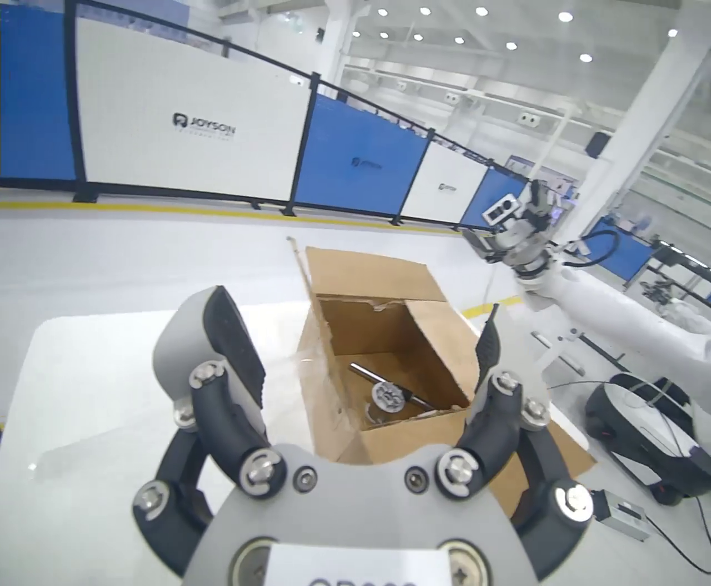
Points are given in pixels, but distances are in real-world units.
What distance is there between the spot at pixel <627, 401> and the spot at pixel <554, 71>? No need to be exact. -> 737 cm
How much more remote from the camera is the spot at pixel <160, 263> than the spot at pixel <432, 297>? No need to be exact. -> 96 cm
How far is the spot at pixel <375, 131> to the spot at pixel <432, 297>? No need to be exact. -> 253 cm
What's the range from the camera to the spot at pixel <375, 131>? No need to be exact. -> 254 cm
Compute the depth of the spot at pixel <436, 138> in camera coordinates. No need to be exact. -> 329 cm
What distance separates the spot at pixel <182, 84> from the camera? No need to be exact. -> 161 cm
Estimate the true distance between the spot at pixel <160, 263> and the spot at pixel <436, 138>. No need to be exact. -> 328 cm
